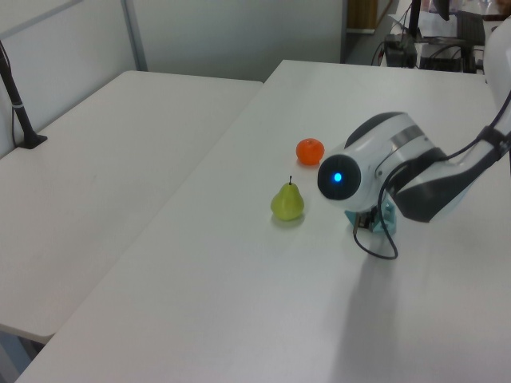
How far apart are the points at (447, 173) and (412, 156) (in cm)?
5.4
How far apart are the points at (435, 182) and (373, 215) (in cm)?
28.8
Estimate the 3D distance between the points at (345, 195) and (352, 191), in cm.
1.3
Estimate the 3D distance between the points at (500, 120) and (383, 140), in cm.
16.4
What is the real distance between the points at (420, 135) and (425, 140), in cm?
1.1
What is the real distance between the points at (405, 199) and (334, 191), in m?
0.103
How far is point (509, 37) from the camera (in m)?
0.687
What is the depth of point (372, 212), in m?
0.963
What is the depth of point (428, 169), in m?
0.694
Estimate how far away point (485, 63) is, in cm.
73.0
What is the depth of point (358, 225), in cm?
94.0
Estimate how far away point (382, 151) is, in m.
0.712
